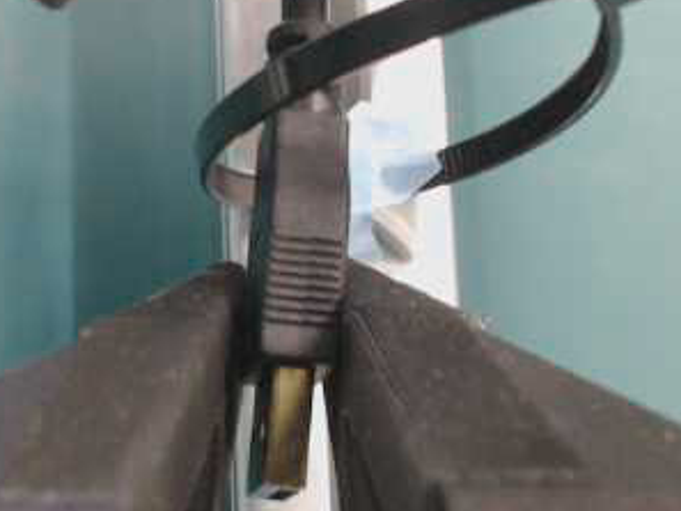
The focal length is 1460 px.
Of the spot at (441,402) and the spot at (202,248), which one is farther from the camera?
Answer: the spot at (202,248)
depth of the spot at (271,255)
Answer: about 5.5 inches
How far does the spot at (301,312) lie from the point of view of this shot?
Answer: about 5.5 inches
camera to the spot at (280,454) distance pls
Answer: about 5.6 inches
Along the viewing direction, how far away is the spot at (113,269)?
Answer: about 8.3 inches
